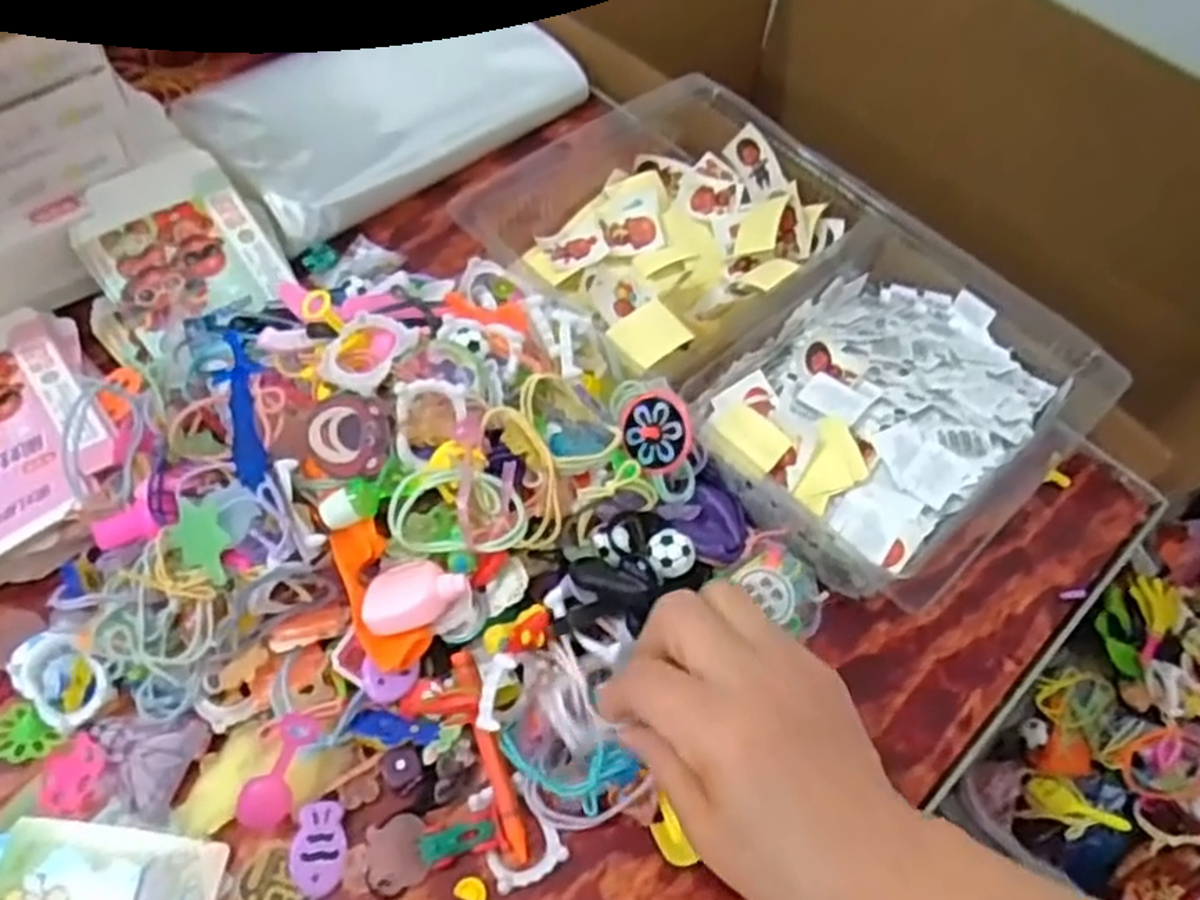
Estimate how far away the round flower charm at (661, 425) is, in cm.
44.4
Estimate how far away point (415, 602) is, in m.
0.383
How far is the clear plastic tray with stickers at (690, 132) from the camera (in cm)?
55.6
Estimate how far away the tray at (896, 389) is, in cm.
49.6
